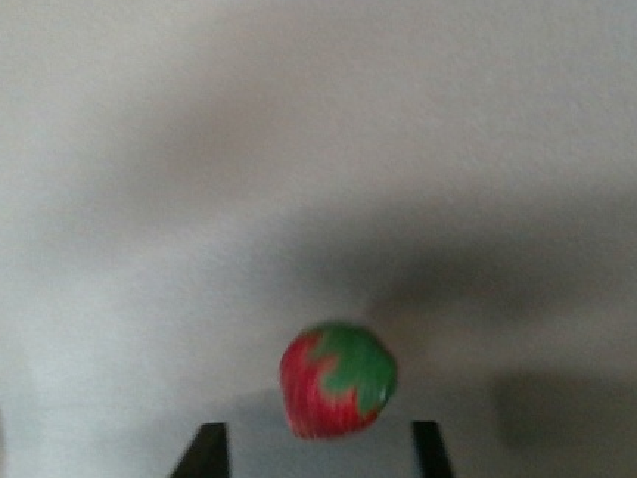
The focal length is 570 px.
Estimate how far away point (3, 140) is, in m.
0.249
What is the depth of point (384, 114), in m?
0.154
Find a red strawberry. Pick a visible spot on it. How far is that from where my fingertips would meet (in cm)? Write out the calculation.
Where the fingertips would meet: at (320, 453), depth ~ 16.4 cm
Red strawberry: at (339, 372), depth ~ 15.2 cm
Forward = object depth - fingertip depth = 15.2 - 16.4 = -1.2 cm
Right of the fingertips ~ 0.6 cm
Down from the fingertips ~ -2.6 cm
Total distance = sqrt(forward**2 + right**2 + down**2) = sqrt((-1.2)**2 + 0.6**2 + (-2.6)**2) = 2.9 cm
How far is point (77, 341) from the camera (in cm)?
25.3
